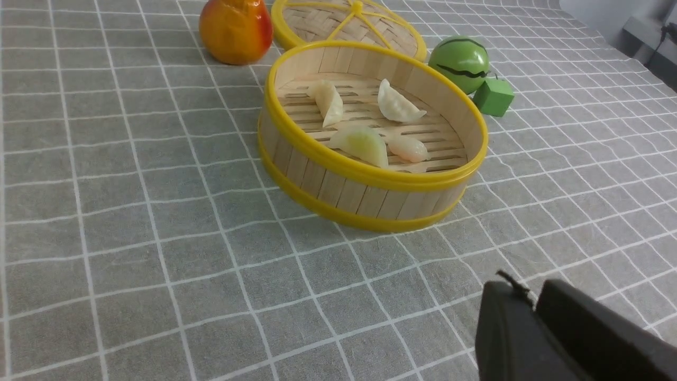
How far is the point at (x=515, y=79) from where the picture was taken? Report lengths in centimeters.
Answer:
Close to 74.3 cm.
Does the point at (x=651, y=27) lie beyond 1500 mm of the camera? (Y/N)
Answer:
N.
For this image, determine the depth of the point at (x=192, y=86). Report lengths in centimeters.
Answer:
About 50.2 cm from the camera.
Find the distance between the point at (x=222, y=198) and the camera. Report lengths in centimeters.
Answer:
Its depth is about 40.9 cm.
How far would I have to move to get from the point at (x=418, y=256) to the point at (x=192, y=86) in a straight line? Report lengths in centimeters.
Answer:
About 29.0 cm, straight-line.
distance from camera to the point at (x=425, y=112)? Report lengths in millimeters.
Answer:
That's 488 mm.
